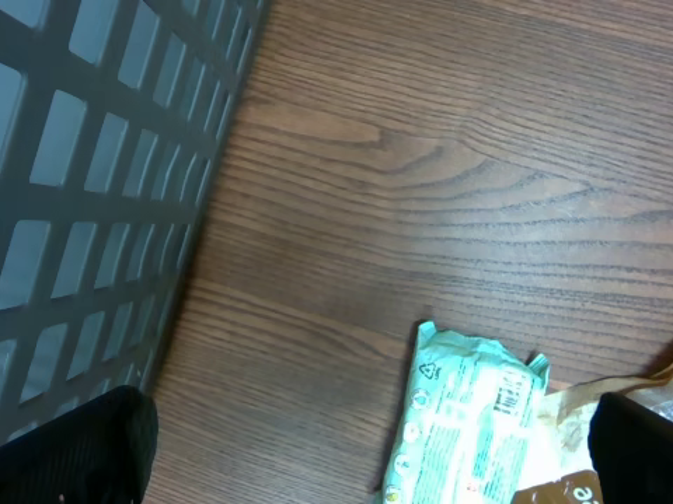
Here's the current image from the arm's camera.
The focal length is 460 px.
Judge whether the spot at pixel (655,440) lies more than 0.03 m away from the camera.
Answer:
Yes
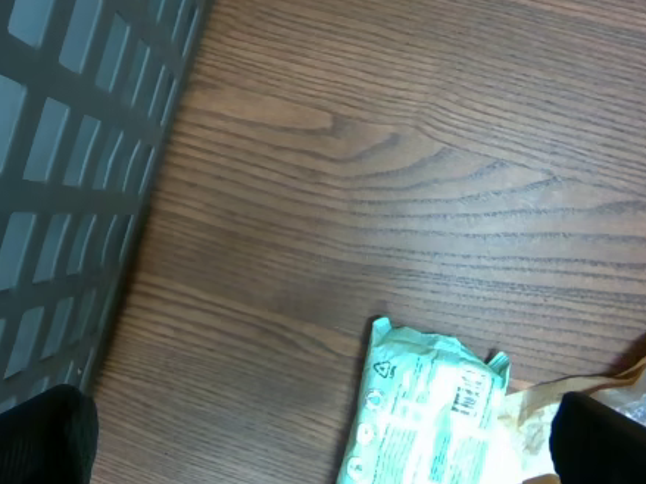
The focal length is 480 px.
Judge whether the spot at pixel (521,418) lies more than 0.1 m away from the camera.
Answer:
Yes
